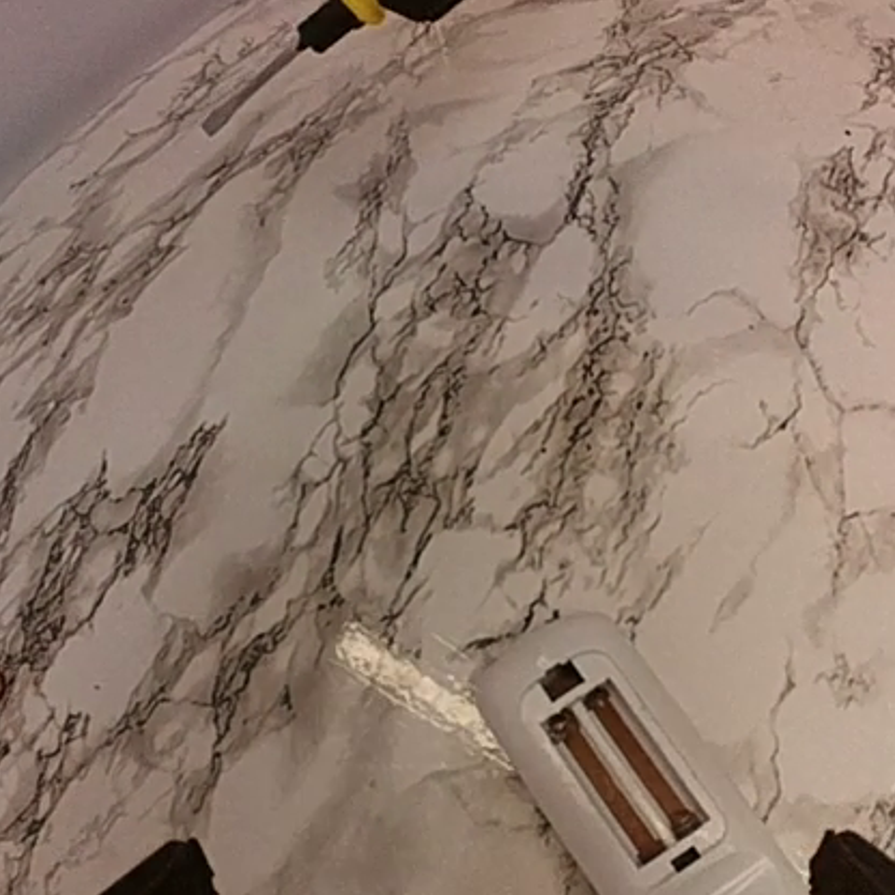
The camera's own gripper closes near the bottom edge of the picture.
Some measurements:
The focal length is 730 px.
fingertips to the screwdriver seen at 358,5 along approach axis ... 0.148 m
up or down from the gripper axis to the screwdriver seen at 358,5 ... up
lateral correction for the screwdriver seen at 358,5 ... left
